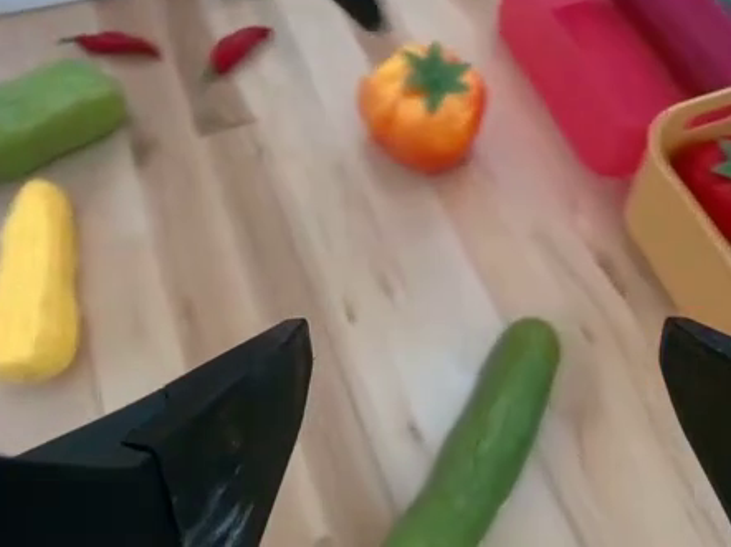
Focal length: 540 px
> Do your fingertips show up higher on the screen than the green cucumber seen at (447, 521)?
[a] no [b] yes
b
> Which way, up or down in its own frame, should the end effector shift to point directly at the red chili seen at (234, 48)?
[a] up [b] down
a
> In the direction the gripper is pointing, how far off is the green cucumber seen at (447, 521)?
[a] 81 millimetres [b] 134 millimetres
a
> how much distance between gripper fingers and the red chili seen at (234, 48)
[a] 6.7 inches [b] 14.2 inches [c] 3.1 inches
b
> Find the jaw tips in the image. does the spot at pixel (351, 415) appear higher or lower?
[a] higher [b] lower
b
